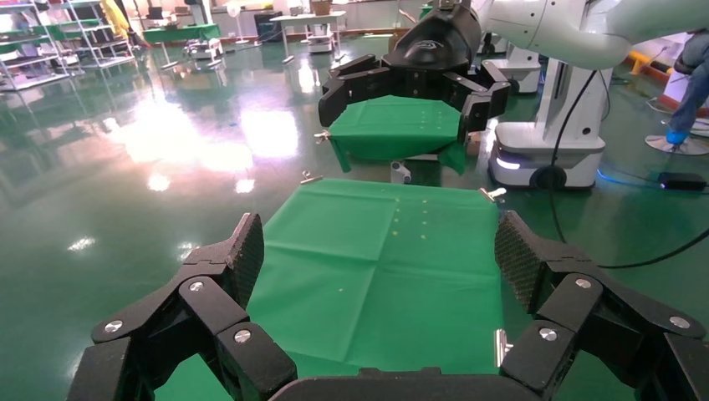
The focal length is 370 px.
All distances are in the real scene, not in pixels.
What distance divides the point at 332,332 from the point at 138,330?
613mm

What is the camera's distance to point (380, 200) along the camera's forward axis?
1.053 metres

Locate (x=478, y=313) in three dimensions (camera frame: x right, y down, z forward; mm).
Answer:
(241, 213, 709)

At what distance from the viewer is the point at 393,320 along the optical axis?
2.282 feet

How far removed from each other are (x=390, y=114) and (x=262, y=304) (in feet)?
3.978

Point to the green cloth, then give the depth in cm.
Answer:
(376, 276), 79.4 cm

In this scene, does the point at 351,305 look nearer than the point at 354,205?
Yes

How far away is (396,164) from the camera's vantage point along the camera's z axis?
1.595 meters

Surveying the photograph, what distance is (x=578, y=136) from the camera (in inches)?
55.60

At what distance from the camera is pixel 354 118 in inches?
64.47

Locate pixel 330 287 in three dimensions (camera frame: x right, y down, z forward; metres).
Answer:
(-0.052, 0.174, 0.765)

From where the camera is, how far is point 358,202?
1040 millimetres

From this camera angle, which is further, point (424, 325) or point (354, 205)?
point (354, 205)

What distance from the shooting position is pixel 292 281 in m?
0.778

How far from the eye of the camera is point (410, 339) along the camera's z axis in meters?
0.661

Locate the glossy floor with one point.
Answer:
[125, 184]

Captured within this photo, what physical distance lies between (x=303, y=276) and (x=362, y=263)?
13.5 cm

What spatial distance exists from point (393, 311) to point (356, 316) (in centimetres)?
7.3
